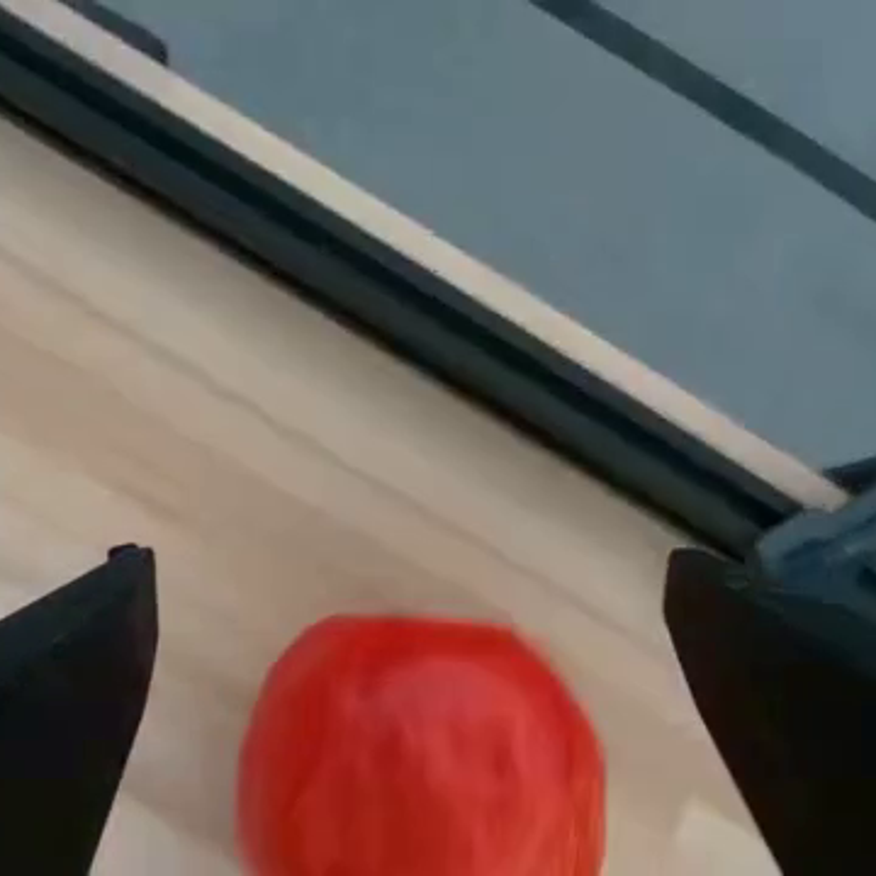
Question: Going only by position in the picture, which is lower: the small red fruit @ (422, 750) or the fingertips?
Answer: The small red fruit @ (422, 750) is lower in the picture.

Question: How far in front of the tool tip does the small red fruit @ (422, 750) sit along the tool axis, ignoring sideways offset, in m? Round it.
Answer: Around 0.02 m forward.

